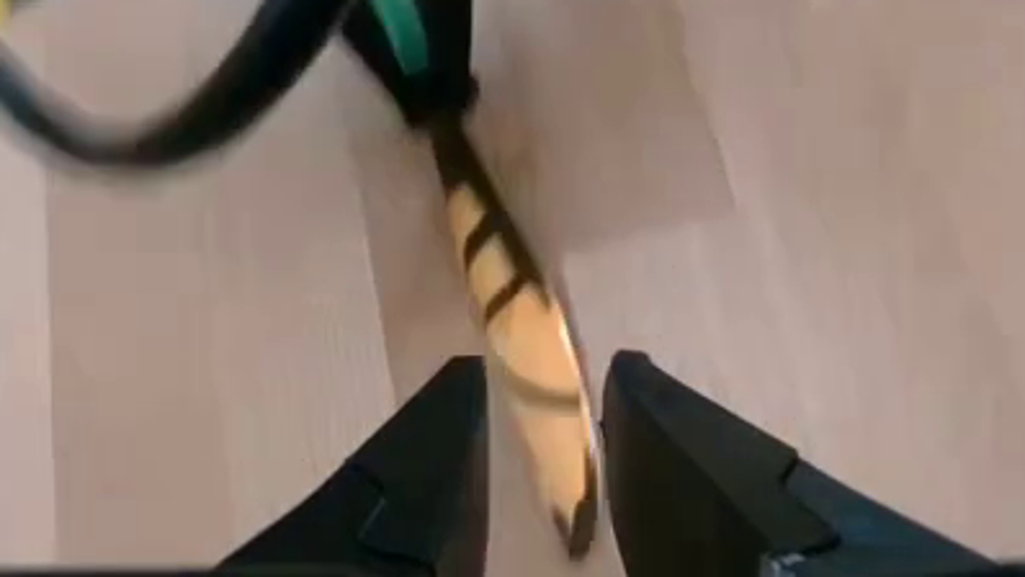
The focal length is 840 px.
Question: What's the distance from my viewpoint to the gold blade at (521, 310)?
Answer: approx. 21.0 cm

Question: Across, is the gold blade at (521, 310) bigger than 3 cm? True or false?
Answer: false

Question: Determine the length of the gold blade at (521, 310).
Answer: approx. 11.2 cm

